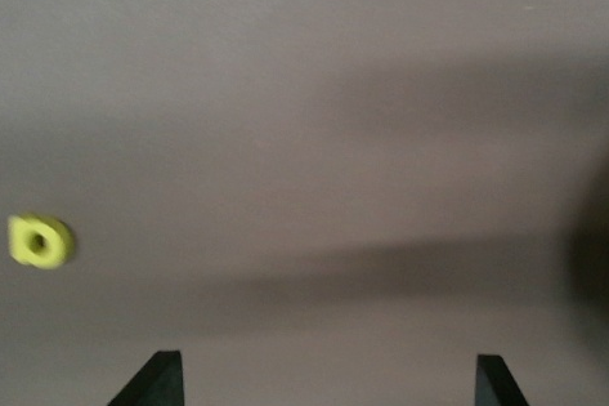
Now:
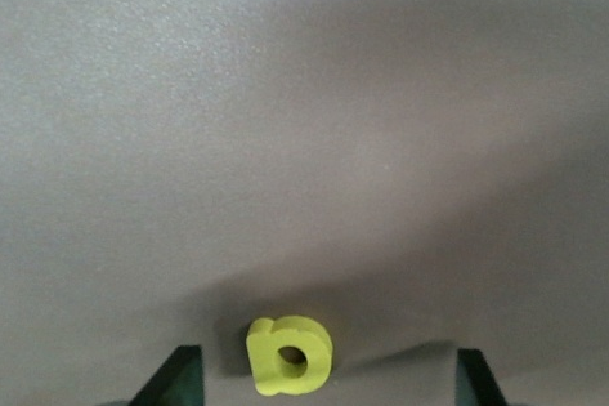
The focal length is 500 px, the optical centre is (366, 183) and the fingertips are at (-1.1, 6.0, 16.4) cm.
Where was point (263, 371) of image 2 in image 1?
[18, 246]
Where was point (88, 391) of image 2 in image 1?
out of view
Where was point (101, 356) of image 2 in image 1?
out of view
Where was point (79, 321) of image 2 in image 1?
out of view
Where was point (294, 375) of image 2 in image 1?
[38, 253]
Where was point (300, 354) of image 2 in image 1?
[45, 241]
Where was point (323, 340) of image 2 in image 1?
[60, 236]
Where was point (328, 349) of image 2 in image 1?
[62, 242]
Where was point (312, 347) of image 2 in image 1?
[53, 239]
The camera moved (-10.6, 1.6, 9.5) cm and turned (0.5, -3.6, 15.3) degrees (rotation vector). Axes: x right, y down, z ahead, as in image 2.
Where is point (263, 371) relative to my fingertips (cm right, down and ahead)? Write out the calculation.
Match in image 1: (18, 246)
Lens distortion: small
With the camera's turn undone = (18, 246) rotated by (-0.5, 3.6, -15.3) degrees = (90, 330)
Parallax in x = 90 - 263 = -173 px
Pixels from centre = 90 - 366 = -276 px
Depth = (focal length * move right - pixels from centre * move ahead) / parallax = (500 * (-10.6) - (-276) * 9.5) / (-173) = (-5300 - (-2622)) / (-173) = -2678 / (-173) = 15.5 cm
Right of the camera = (x - centre x) * depth / focal length = (263 - 366) * 15.5 / 500 = -3.2 cm
Down from the camera = (y - centre y) * depth / focal length = (371 - 183) * 15.5 / 500 = 5.8 cm
From the fingertips = (right, down, depth) - fingertips = (-3.2, 5.8, 15.5) - (-1.1, 6.0, 16.4) = (-2.1, -0.2, -0.9) cm
Between the fingers? maybe
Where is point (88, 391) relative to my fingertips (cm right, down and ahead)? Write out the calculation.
Match in image 1: out of view, so can't triangulate
Depth by eye ~ 16.5 cm
Right of the camera = (x - centre x) * depth / focal length = (88 - 366) * 16.5 / 500 = -9.2 cm
Down from the camera = (y - centre y) * depth / focal length = (391 - 183) * 16.5 / 500 = 6.9 cm
From the fingertips = (right, down, depth) - fingertips = (-9.2, 6.9, 16.5) - (-1.1, 6.0, 16.4) = (-8.1, 0.9, 0.1) cm
Between the fingers? no
